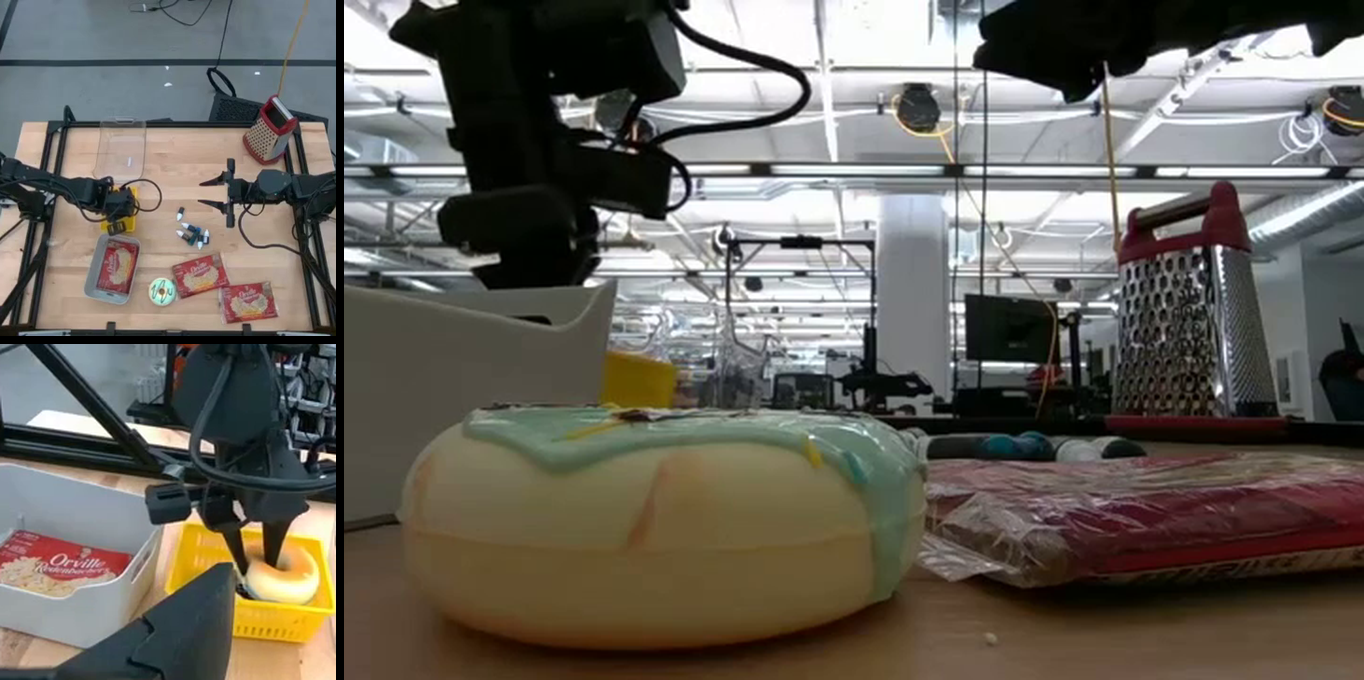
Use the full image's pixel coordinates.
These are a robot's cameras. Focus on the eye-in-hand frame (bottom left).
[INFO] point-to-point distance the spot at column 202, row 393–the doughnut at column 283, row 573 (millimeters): 199
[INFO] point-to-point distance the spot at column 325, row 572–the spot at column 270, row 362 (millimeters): 225
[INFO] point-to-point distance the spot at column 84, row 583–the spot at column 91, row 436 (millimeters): 313
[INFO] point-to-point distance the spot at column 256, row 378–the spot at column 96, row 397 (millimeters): 382
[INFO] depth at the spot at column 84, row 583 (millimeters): 450
